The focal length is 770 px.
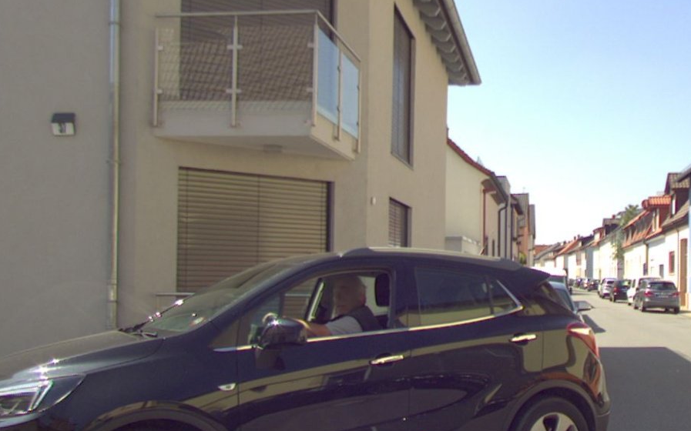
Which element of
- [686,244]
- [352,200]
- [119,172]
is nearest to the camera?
[119,172]

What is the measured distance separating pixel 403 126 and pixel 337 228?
3.70 metres

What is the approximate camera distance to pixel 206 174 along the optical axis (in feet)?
29.0

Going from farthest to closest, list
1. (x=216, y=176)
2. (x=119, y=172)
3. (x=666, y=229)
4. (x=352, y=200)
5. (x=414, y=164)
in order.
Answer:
1. (x=666, y=229)
2. (x=414, y=164)
3. (x=352, y=200)
4. (x=216, y=176)
5. (x=119, y=172)

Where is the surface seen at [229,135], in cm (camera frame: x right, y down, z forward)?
(-117, -79, 823)

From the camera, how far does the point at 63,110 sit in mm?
8556

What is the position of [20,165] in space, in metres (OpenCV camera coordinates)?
(-3.38, -0.50, 8.65)

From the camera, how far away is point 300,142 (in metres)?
8.34

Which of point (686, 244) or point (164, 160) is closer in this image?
point (164, 160)

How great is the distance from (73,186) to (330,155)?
2.79m

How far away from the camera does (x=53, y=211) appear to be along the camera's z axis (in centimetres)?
851

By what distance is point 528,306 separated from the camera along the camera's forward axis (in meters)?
4.96

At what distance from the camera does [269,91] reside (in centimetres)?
925

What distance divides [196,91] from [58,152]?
1538 millimetres

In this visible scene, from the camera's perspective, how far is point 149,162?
8.37 m

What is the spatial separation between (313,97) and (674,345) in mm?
12137

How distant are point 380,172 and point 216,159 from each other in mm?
2617

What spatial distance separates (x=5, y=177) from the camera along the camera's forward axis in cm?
869

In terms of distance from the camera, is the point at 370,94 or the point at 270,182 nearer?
the point at 270,182

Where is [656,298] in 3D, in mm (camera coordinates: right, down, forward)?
(14436, 3700, 34022)

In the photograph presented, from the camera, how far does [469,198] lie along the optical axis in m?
25.2

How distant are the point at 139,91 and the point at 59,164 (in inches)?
45.1

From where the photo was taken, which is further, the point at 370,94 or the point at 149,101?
the point at 370,94
